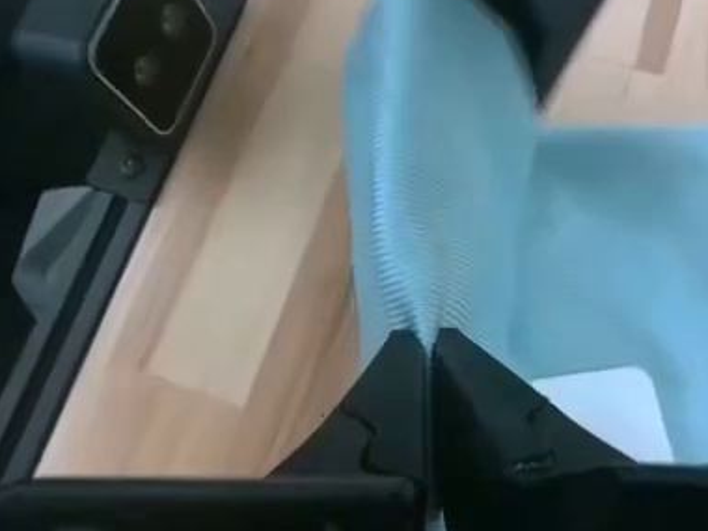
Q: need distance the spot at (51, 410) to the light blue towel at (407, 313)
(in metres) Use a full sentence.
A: The light blue towel at (407, 313) lies at a distance from the spot at (51, 410) of about 0.135 meters.
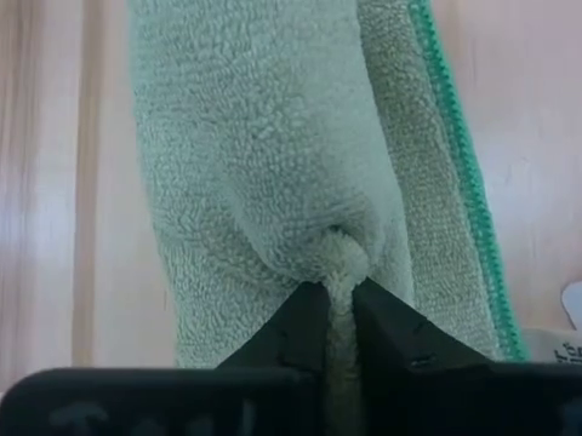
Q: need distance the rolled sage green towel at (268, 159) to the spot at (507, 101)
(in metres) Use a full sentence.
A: The spot at (507, 101) lies at a distance from the rolled sage green towel at (268, 159) of about 0.079 meters.
